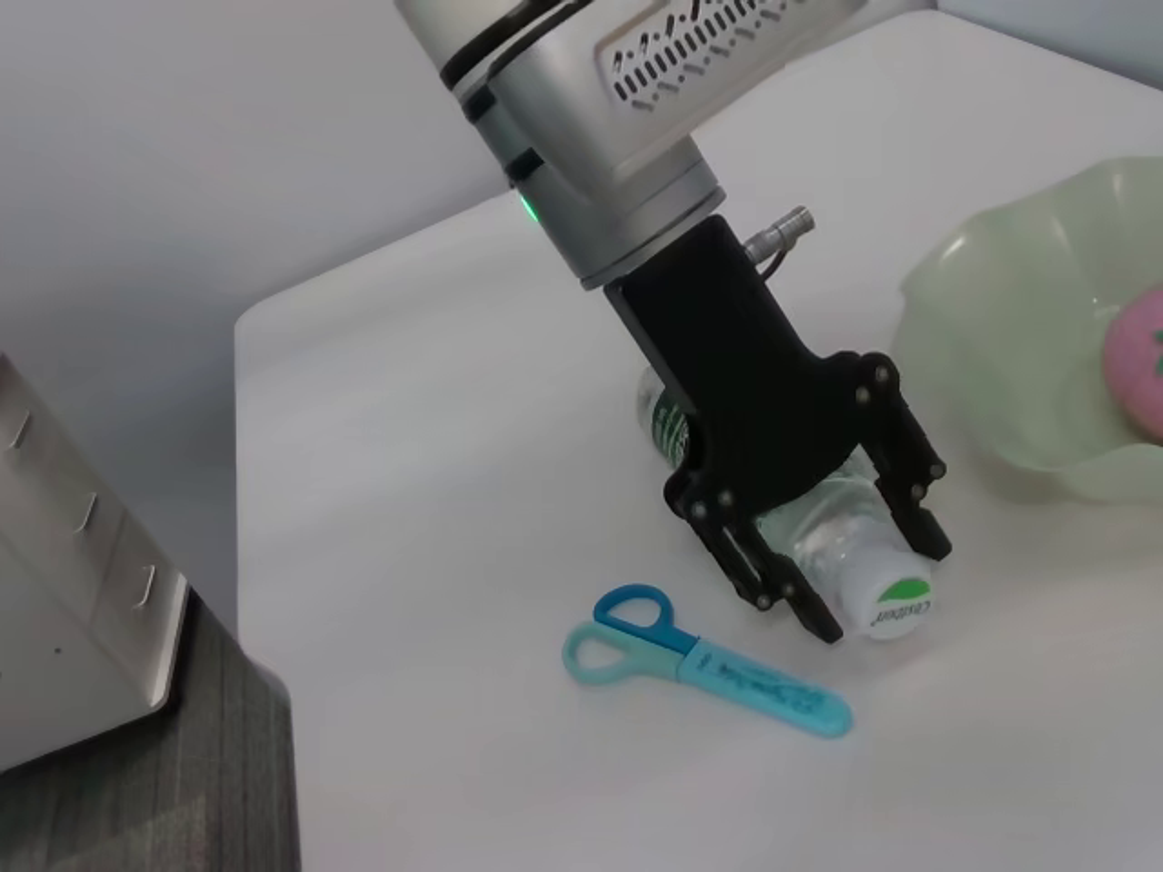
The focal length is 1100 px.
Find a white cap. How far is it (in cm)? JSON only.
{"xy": [885, 585], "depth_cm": 37.6}
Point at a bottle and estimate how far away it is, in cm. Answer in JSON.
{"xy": [838, 531], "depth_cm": 39.4}
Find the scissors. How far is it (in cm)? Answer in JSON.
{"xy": [664, 653], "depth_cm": 43.2}
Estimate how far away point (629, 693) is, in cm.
43.1
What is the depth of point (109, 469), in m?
0.90
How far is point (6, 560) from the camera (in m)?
1.46
